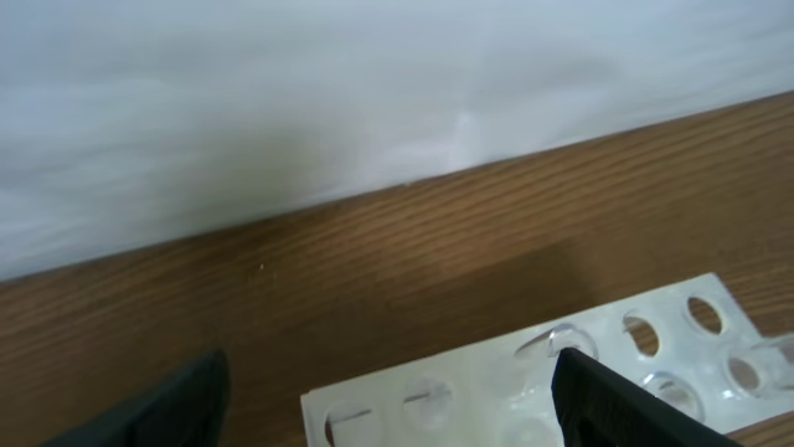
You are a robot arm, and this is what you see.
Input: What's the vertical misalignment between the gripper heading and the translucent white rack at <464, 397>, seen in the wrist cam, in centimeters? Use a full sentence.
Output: In the tool frame, the up-or-down offset from the tool line to the translucent white rack at <464, 397> is 4.8 centimetres down.
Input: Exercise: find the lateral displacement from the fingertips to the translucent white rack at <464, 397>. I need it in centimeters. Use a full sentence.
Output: The arm's lateral step to align the jaws with the translucent white rack at <464, 397> is 2.7 centimetres right.
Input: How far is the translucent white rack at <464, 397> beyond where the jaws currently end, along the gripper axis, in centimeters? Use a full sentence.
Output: The along-axis distance from the fingertips to the translucent white rack at <464, 397> works out to 3.4 centimetres.
